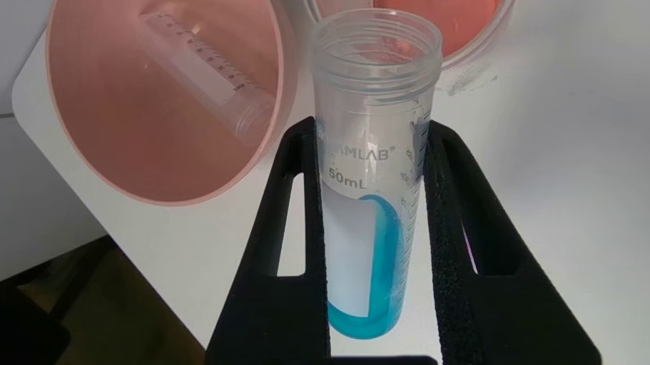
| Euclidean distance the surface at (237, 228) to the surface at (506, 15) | 23 cm |
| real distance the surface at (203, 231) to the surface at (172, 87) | 11 cm |
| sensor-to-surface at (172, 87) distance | 31 cm |
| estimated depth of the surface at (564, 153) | 25 cm |
